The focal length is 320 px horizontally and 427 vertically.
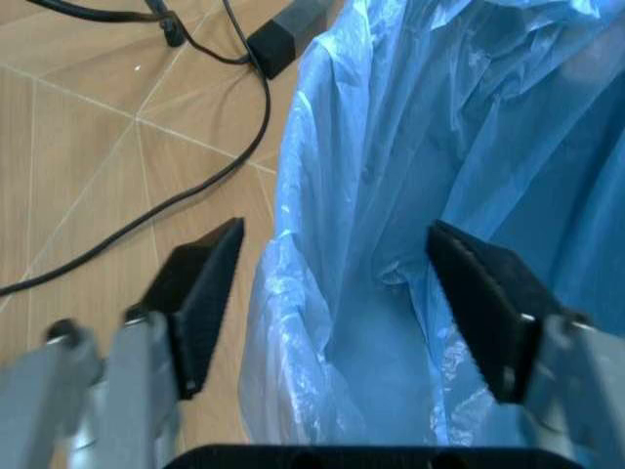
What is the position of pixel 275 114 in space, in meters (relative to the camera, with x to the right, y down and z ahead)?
(-0.050, -0.125, 0.432)

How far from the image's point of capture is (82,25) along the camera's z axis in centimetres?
54.8

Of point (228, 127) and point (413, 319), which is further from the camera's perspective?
point (228, 127)

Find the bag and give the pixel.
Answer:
(439, 147)

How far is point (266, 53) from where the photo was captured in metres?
0.446

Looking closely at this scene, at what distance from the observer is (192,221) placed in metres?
0.370

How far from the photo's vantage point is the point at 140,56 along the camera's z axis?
492 millimetres

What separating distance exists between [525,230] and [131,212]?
403 millimetres

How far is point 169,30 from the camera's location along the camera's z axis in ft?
1.595

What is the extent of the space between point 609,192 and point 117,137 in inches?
20.09

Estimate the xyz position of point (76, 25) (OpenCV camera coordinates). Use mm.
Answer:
(-413, -275, 544)

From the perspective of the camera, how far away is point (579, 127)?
179 mm

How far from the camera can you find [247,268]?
35.0cm

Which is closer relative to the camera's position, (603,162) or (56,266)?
(603,162)

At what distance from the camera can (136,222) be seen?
368 millimetres

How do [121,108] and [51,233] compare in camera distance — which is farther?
[121,108]

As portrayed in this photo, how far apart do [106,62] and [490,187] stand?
55.5 cm

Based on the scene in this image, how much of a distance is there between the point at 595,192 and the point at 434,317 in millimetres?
141
